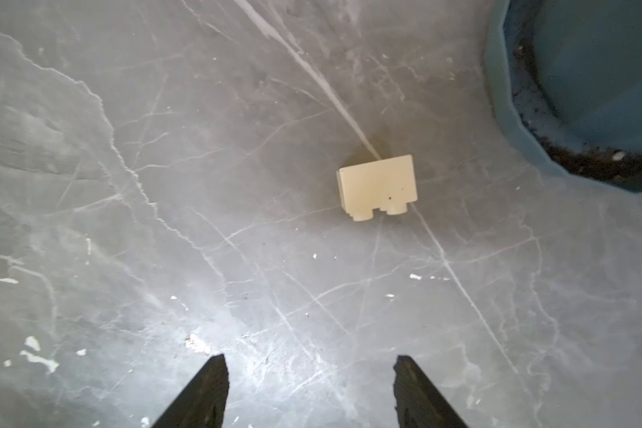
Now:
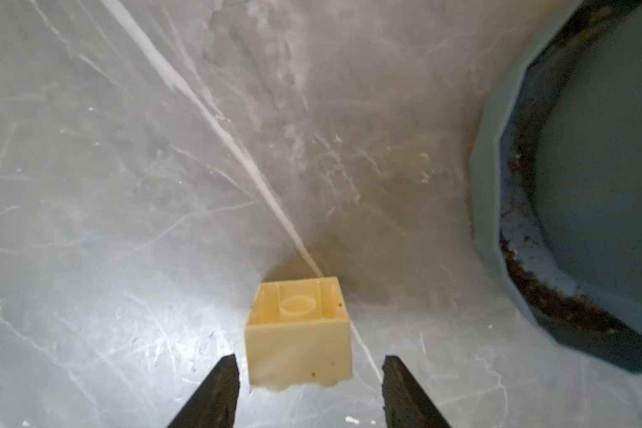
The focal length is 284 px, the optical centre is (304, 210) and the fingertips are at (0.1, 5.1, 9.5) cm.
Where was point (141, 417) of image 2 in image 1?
[255, 286]
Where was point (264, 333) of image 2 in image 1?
[353, 171]
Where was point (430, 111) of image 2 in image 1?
[450, 26]
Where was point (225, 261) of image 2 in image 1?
[310, 157]
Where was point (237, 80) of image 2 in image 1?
[311, 24]
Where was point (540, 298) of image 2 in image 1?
[556, 156]
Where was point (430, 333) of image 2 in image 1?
[469, 198]
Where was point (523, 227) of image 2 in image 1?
[532, 101]
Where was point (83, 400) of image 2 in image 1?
[213, 275]
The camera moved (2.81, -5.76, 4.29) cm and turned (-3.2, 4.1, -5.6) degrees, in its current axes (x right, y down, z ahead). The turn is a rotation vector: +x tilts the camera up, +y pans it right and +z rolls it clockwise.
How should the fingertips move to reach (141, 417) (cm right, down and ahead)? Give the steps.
In image 1: (255, 286)
Lens distortion: small
Corrected for the turn = (255, 286) rotated by (3.2, -4.1, 5.6) degrees = (228, 264)
Shift in y = 264 − 417 = -153 px
Pixels from centre = 264 − 210 = 54 px
Depth = (focal length × move down − pixels from centre × move ahead) / shift = (284 × (-5.76) − 54 × 4.29) / (-153) = (-1635.84 − 231.66) / (-153) = -1867.5 / (-153) = 12.2 cm
Right of the camera ≈ -7.1 cm
Down from the camera ≈ 8.3 cm
Offset = (right, down, depth) − fingertips = (-7.1, 8.3, 12.2) − (0.1, 5.1, 9.5) = (-7.2, 3.2, 2.7) cm
Would closing now pinch that exact spot? no
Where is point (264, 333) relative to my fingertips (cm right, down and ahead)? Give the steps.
In image 1: (353, 171)
Lens distortion: small
Corrected for the turn = (353, 171) rotated by (3.2, -4.1, 5.6) degrees = (337, 159)
Shift in y = 159 − 333 = -174 px
Pixels from centre = 159 − 210 = -51 px
Depth = (focal length × move down − pixels from centre × move ahead) / shift = (284 × (-5.76) − (-51) × 4.29) / (-174) = (-1635.84 − (-218.79)) / (-174) = -1417.05 / (-174) = 8.1 cm
Right of the camera ≈ -1.2 cm
Down from the camera ≈ 3.3 cm
Offset = (right, down, depth) − fingertips = (-1.2, 3.3, 8.1) − (0.1, 5.1, 9.5) = (-1.3, -1.8, -1.4) cm
Would closing now pinch that exact spot? no
